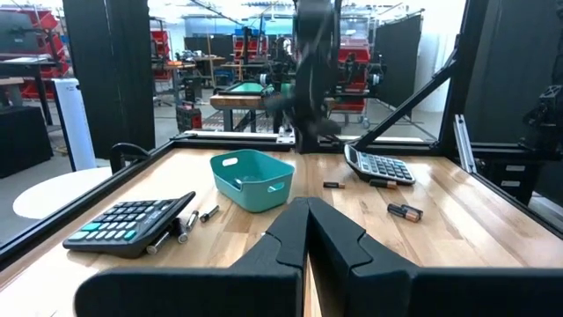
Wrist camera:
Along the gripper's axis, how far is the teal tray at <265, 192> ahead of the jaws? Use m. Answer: Approx. 0.317 meters.
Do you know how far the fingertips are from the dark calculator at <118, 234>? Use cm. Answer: The fingertips are 34.1 centimeters from the dark calculator at <118, 234>.
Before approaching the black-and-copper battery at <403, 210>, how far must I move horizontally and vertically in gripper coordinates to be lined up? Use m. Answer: To center the black-and-copper battery at <403, 210> on the tool axis, the gripper moves 0.180 meters to the right and 0.175 meters down.
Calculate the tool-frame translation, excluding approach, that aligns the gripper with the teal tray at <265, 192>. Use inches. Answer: The sideways and vertical offset from the gripper's axis to the teal tray at <265, 192> is 1.6 inches to the left and 5.8 inches down.
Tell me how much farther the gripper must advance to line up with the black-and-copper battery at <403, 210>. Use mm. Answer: Roughly 305 millimeters ahead of the tips.
